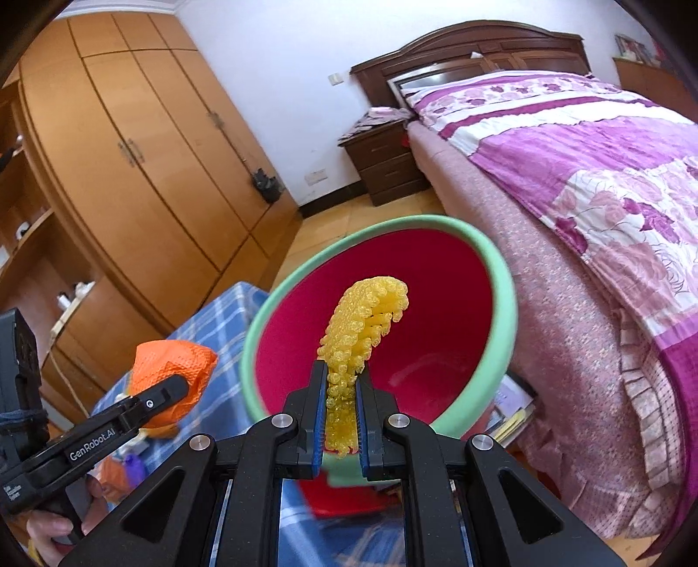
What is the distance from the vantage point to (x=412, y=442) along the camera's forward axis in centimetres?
6.5

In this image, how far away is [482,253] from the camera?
17.6 centimetres

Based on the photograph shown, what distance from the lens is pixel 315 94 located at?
155.5cm

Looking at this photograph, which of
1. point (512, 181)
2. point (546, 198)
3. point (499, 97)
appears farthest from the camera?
point (499, 97)

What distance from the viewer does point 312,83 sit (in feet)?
4.916

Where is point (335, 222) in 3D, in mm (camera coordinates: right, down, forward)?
(-58, -562, 1927)

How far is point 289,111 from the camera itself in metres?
1.651

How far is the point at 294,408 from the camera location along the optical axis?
85mm

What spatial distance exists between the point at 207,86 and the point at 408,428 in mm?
2212

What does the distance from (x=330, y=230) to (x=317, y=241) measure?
5.35 inches

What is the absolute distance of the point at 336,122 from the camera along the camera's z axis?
67.01 inches

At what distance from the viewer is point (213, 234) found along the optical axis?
1.227 metres

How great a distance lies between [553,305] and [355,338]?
303 millimetres

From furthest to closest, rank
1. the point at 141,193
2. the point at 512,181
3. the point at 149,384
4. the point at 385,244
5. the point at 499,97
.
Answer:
the point at 499,97 > the point at 141,193 > the point at 512,181 > the point at 385,244 > the point at 149,384

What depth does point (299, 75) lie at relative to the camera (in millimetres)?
1451

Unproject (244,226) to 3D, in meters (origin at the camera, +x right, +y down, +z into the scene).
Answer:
(-0.581, -0.429, 1.478)

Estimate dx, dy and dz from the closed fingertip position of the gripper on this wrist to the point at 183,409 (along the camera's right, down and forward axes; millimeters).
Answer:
(-116, 43, 29)

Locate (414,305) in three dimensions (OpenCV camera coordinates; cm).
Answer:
(9.0, 0.8, 33.4)

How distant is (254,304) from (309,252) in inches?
53.11

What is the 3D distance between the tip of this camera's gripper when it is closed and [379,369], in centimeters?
28.6

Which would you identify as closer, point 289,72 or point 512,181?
point 512,181

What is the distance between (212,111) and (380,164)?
1208 mm

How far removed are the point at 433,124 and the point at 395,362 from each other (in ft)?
4.154

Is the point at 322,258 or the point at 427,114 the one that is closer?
the point at 322,258

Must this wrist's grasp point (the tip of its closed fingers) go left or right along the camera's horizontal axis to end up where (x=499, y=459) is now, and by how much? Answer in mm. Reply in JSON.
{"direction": "right", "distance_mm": 40}

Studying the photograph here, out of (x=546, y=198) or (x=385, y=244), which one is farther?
(x=546, y=198)

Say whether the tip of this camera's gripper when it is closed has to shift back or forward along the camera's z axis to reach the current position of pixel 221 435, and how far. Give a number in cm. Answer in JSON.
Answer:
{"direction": "forward", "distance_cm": 8.9}
